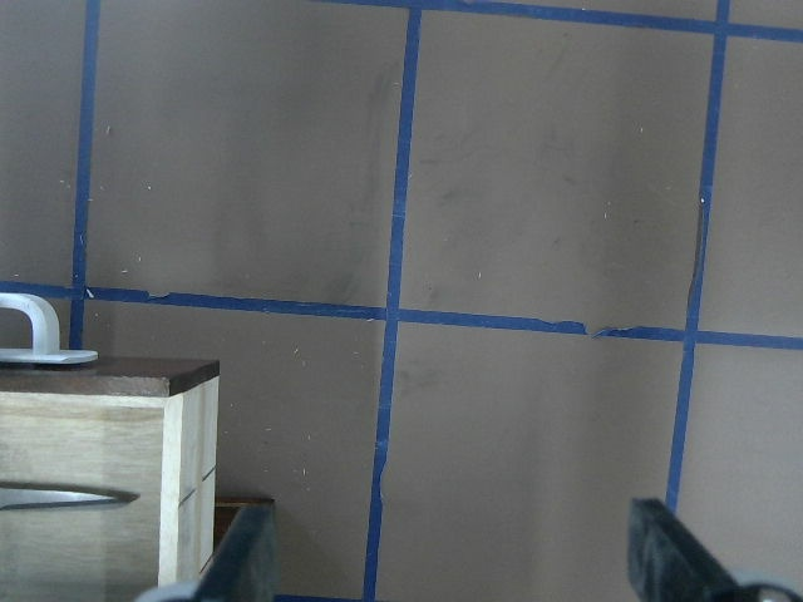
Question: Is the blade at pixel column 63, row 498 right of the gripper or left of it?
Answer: left

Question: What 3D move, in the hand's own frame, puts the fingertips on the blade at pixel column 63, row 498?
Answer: 21.2 cm left, 7.5 cm down and 16.9 cm forward

